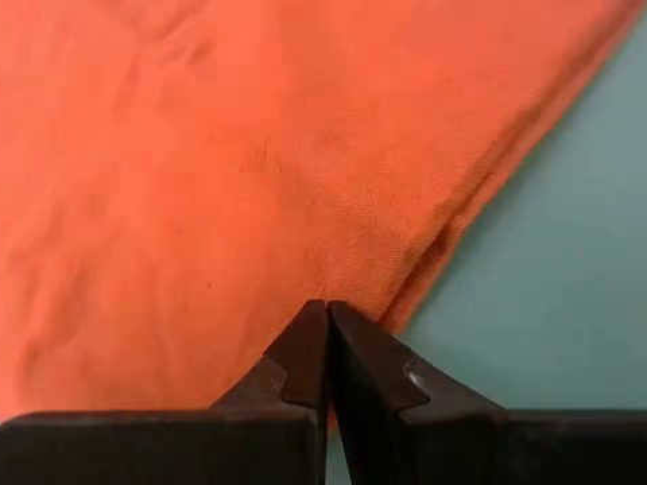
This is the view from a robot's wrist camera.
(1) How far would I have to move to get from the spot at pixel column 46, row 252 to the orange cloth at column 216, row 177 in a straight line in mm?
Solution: approximately 69 mm
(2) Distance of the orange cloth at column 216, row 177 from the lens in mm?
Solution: approximately 137 mm
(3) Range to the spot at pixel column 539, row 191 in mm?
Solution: approximately 127 mm
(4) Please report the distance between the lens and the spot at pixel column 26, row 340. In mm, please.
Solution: approximately 140 mm
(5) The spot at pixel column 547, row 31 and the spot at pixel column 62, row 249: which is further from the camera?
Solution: the spot at pixel column 62, row 249
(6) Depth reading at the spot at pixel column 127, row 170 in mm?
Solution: approximately 147 mm
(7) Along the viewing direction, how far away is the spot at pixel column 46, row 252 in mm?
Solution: approximately 147 mm
